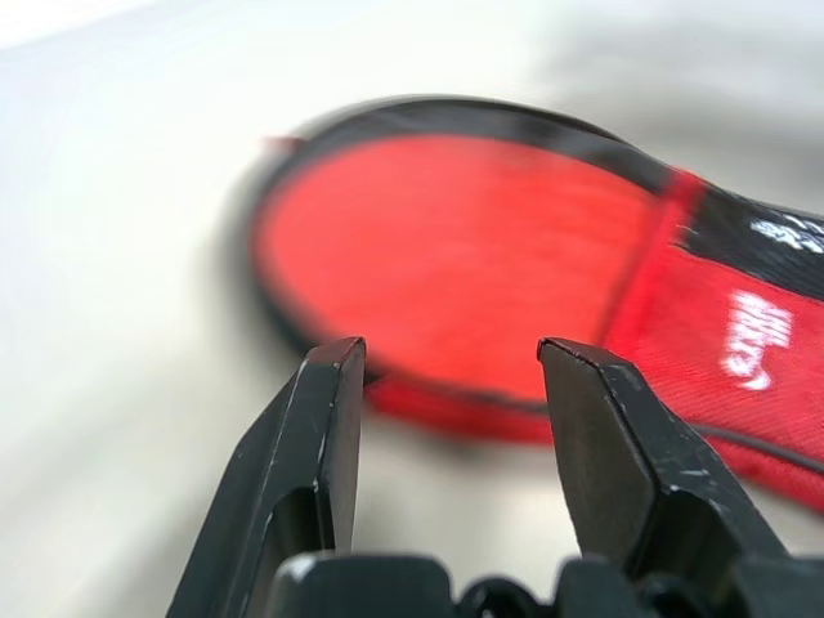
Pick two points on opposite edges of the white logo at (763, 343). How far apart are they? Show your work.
Real size ≈ 2.0 cm
Endpoints: (727, 337), (787, 347)
Size in the image = √((787 − 727)² + (347 − 337)²) = 61 px
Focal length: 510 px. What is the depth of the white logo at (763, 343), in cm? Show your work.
Depth = focal length × real size / size in the image = 510 × 2.0 / 61 = 16.7 cm
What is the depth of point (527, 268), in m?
0.204
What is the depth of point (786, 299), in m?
0.190
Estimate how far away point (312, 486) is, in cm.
6.1
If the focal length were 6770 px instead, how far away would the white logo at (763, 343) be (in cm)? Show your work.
Depth = focal length × real size / size in the image = 6770 × 2.0 / 61 = 222.0 cm
